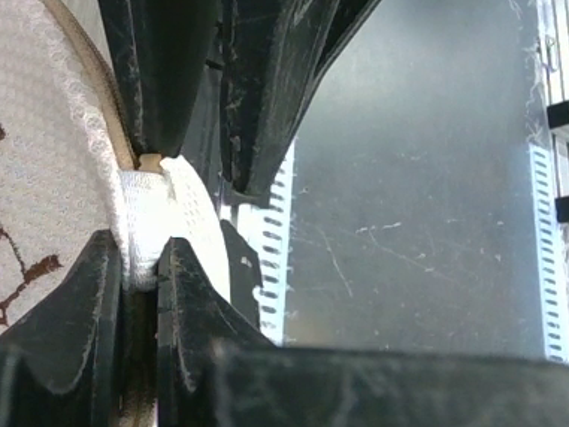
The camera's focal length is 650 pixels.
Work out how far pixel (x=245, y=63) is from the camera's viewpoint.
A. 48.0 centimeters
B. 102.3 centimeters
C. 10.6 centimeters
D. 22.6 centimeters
C. 10.6 centimeters
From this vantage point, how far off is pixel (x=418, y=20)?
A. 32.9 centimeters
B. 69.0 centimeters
B. 69.0 centimeters
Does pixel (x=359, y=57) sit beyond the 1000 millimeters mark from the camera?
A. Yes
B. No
B. No
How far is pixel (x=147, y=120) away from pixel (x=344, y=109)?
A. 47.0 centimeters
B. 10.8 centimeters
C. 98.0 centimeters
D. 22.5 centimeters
A. 47.0 centimeters
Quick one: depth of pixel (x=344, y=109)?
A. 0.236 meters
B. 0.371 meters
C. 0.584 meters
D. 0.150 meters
C. 0.584 meters
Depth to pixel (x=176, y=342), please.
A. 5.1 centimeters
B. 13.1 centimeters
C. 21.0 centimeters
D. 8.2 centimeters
D. 8.2 centimeters
